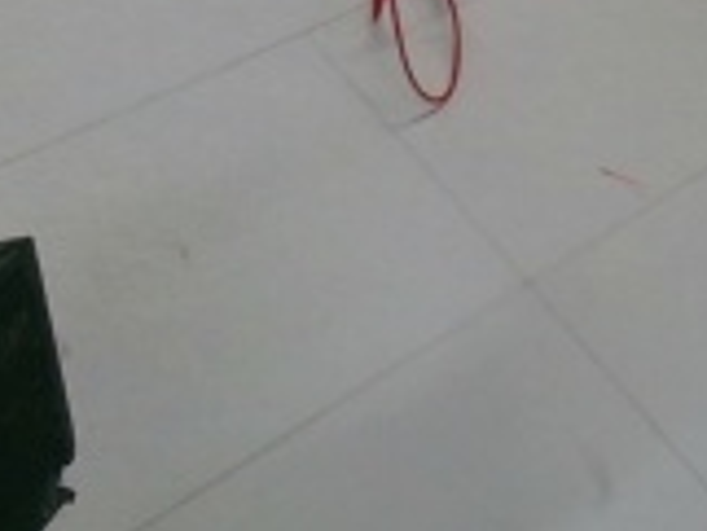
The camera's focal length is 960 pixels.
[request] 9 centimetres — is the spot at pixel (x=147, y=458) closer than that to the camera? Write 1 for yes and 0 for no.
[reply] 0
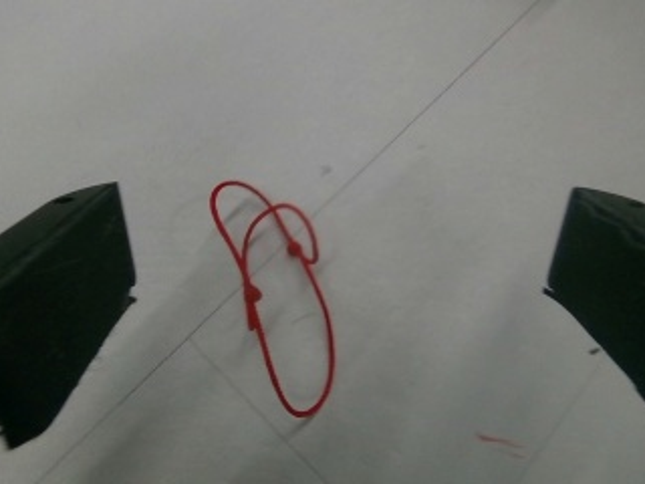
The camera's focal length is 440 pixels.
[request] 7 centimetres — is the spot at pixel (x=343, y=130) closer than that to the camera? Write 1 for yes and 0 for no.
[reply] 0
